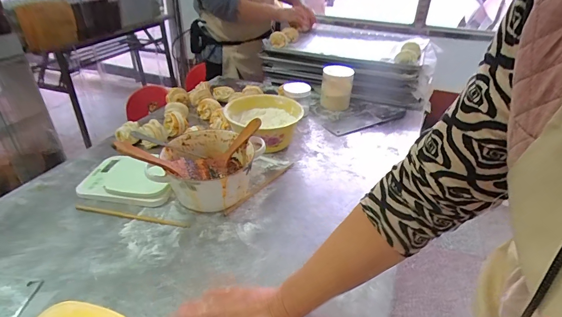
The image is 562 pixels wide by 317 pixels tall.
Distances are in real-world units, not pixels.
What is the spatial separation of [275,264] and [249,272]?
46mm

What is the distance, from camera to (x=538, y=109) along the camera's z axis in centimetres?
21.8

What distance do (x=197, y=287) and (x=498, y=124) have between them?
46.6 centimetres

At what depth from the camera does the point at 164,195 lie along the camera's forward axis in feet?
2.283

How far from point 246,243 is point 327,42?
3.440 feet

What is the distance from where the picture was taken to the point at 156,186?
2.271 ft

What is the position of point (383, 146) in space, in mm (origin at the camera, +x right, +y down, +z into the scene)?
(278, -32, 911)

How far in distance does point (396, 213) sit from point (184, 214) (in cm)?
44.5

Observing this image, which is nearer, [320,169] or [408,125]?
[320,169]

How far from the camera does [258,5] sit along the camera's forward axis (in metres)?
1.400

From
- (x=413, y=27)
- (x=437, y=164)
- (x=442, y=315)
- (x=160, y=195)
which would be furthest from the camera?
(x=413, y=27)

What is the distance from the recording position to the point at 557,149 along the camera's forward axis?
0.668ft

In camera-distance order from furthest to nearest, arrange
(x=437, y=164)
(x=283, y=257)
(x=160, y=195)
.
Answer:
1. (x=160, y=195)
2. (x=283, y=257)
3. (x=437, y=164)

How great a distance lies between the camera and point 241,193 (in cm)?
69.4

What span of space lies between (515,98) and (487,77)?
5.3 cm

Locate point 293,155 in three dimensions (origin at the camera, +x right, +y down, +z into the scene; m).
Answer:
(0.031, -0.007, 0.857)

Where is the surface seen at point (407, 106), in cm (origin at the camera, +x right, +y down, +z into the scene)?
(43.9, -18.1, 116.1)

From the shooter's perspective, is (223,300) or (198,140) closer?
(223,300)

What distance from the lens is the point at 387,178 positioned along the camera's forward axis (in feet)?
1.317

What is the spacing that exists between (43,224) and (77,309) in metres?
0.259

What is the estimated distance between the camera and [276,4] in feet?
4.640

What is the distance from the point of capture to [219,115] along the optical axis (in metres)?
0.949

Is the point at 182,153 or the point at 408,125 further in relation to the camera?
the point at 408,125
